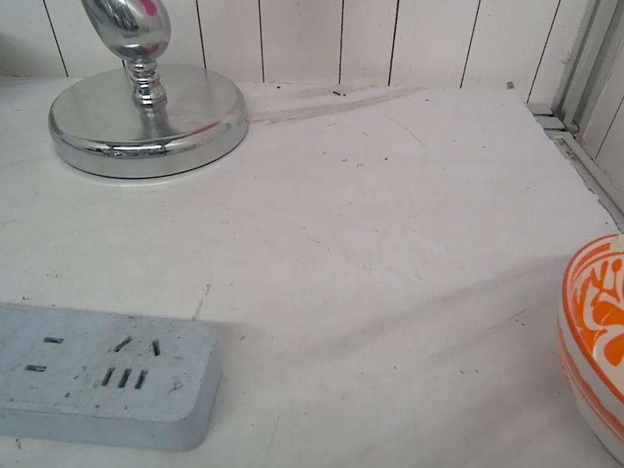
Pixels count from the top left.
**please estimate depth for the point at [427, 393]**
About 20.6 centimetres

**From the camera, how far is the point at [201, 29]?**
About 43.0 centimetres

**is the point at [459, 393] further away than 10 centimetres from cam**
Yes

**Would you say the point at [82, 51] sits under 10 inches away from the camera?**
No

